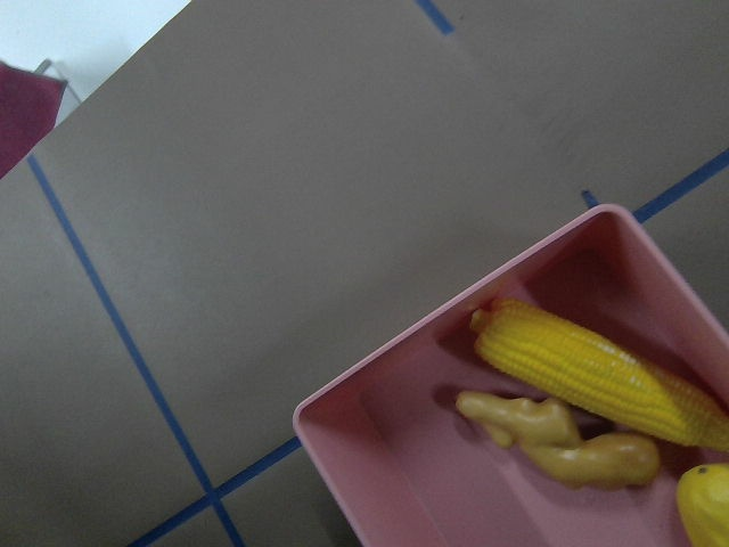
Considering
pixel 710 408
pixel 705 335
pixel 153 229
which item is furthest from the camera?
pixel 153 229

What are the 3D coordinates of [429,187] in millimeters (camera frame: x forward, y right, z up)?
(428, 52, 72)

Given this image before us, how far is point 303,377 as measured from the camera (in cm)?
45.1

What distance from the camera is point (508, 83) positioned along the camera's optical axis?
414 mm

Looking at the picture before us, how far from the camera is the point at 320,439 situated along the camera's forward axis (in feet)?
1.15

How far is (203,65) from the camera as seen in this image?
0.50m

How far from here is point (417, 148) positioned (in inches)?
17.01

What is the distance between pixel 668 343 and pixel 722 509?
0.355 ft

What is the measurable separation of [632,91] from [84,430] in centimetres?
56.3

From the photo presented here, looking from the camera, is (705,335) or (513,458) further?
(513,458)

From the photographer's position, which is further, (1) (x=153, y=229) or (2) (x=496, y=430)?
(1) (x=153, y=229)

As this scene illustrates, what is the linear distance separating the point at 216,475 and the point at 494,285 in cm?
30.3

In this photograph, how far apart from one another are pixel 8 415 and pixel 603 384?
1.848 ft

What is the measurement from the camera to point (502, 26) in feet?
1.37

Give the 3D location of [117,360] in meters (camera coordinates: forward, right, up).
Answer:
(0.507, -0.237, -0.081)

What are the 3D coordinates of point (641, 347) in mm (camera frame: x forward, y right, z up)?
(376, 196, -50)

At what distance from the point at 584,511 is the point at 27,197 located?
1.947 feet

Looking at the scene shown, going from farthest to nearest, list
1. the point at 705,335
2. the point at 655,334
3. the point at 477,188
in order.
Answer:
the point at 477,188, the point at 655,334, the point at 705,335

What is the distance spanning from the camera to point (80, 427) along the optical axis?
51.6 cm

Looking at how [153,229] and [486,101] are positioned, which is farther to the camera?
[153,229]

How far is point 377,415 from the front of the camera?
42.6 centimetres

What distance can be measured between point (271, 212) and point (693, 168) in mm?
329

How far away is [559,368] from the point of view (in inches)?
13.96
